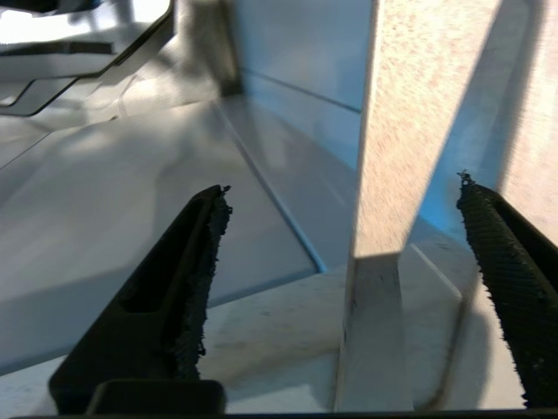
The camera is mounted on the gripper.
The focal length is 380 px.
The spot at pixel (14, 32) is at a depth of 0.545 meters.
From the lens, the spot at pixel (13, 42) is about 0.549 meters away.
Ranking the spot at pixel (110, 54) and the spot at pixel (379, 233) by depth, the farther comes out as the spot at pixel (110, 54).
From the camera's viewpoint, the closer of the spot at pixel (156, 23) and the spot at pixel (354, 337) is the spot at pixel (354, 337).
Straight-line distance, the spot at pixel (29, 77) to the spot at pixel (14, 32): 0.059 meters.
The segment joining the spot at pixel (379, 233) and the spot at pixel (110, 54) has a length of 0.618 meters.
